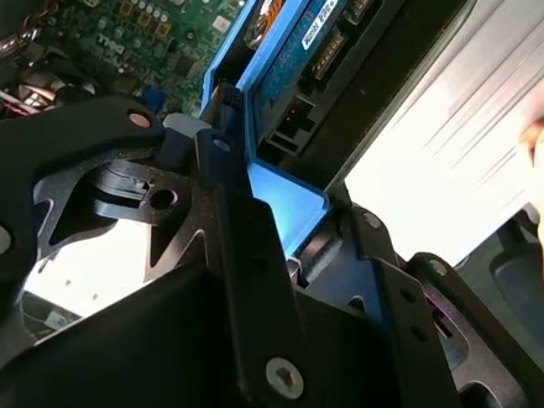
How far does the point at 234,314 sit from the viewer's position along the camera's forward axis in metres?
0.07

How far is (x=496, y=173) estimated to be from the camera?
522 millimetres

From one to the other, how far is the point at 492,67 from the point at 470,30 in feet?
0.14

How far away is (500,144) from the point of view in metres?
0.50

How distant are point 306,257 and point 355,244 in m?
0.02

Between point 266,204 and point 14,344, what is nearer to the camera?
point 14,344

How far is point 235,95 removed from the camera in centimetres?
15.0

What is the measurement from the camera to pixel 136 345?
0.220 ft

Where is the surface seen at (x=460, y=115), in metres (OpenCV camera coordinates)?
(0.184, -0.087, 0.487)

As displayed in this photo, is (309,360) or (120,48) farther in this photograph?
(120,48)

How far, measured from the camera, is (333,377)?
80mm

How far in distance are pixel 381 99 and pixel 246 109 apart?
41mm

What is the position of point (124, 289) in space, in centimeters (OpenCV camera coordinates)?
(-19.7, 11.4, 64.6)

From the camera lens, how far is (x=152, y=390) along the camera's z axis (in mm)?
63

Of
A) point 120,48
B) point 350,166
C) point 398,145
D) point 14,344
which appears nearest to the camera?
point 14,344

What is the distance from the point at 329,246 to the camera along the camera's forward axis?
131 millimetres

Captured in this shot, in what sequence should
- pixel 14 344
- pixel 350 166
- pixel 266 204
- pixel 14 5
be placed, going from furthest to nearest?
1. pixel 14 5
2. pixel 350 166
3. pixel 266 204
4. pixel 14 344

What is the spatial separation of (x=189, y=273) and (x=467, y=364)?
0.07 m

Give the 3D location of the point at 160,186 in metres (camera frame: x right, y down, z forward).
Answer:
(-0.025, -0.004, 0.108)

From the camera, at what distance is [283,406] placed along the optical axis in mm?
64

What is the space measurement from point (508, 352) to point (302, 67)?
0.274ft

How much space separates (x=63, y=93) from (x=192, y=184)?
30.5 centimetres
